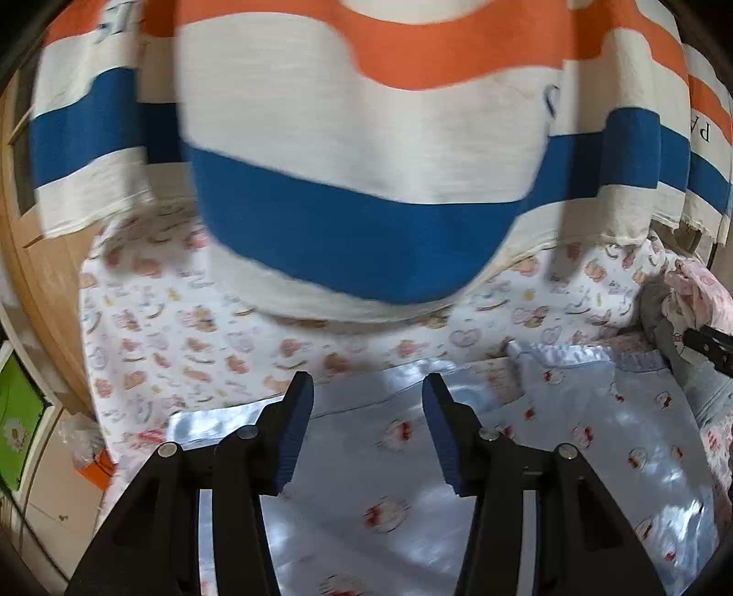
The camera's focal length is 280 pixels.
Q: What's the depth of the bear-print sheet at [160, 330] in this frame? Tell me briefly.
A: From the lens, the bear-print sheet at [160, 330] is about 289 mm away.
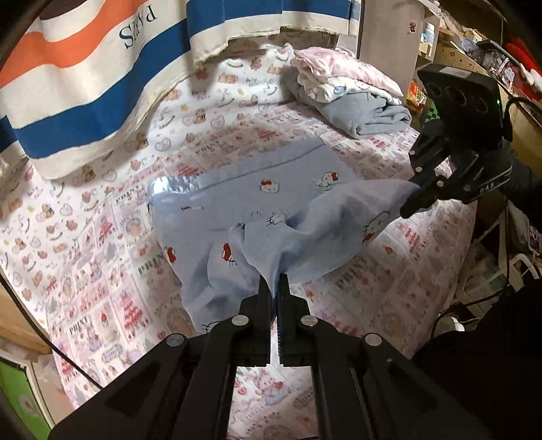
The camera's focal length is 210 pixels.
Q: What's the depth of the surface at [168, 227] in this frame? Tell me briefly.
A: From the lens, the surface at [168, 227] is about 238 mm away.
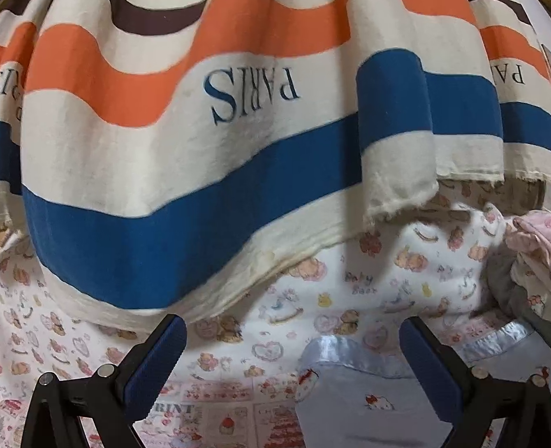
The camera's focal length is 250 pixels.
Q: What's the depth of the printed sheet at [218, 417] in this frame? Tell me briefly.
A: From the lens, the printed sheet at [218, 417] is about 174 mm away.
